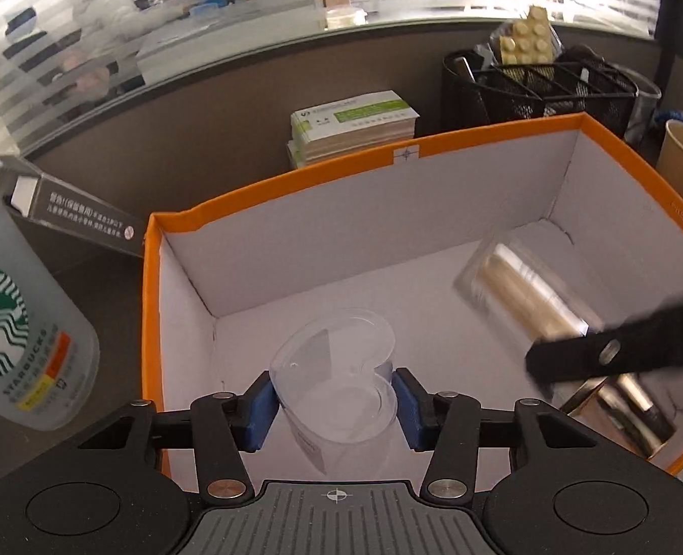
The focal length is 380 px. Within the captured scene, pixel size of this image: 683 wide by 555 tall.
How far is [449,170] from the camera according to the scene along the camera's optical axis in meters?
0.211

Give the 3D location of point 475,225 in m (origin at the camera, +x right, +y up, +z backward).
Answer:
(0.097, 0.038, -0.260)

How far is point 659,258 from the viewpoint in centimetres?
17.9

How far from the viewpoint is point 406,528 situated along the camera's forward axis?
0.049 metres

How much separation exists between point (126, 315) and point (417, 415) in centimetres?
26.5

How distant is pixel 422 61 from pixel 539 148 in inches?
5.53

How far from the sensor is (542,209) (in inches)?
10.61

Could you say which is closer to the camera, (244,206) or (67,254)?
(244,206)

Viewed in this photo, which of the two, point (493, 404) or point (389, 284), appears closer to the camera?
point (493, 404)

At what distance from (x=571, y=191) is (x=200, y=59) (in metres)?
0.304

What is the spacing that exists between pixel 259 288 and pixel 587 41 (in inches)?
17.32

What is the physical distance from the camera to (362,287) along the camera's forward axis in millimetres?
262

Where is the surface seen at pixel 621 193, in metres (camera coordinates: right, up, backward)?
(0.189, 0.058, -0.198)

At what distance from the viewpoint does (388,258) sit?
0.261m

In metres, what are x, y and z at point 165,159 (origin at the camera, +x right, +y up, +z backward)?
(-0.149, 0.101, -0.285)

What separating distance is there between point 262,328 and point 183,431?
163mm

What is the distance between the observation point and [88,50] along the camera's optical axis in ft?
0.644

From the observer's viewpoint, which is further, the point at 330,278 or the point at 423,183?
the point at 330,278

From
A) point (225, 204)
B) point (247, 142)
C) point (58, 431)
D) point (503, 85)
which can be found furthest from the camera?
point (247, 142)

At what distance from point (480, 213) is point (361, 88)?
0.490 feet

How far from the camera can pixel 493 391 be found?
20.7 centimetres

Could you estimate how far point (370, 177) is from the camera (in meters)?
0.200

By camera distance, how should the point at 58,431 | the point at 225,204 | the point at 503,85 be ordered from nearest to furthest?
the point at 225,204
the point at 58,431
the point at 503,85
